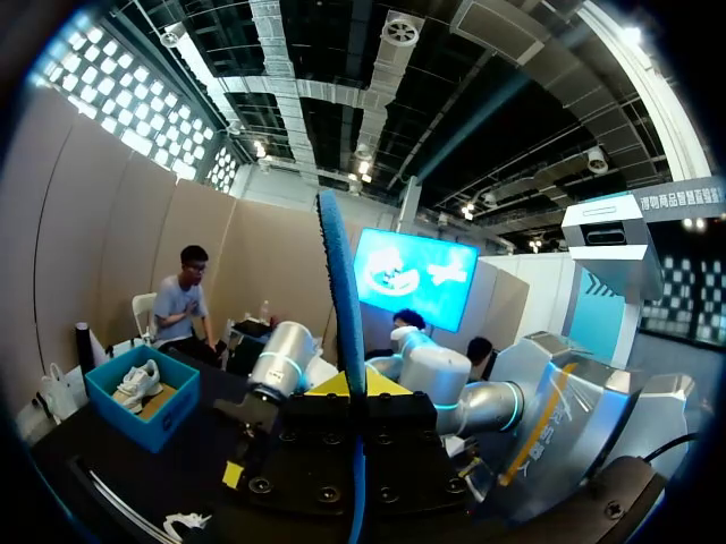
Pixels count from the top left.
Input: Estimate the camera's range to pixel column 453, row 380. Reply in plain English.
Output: 0.36 m.
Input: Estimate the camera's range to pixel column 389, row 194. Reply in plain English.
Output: 7.57 m.
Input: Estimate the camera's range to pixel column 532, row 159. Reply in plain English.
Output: 3.61 m.
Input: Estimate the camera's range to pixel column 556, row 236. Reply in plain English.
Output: 5.62 m.
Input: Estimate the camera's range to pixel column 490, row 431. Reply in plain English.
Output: 0.40 m.
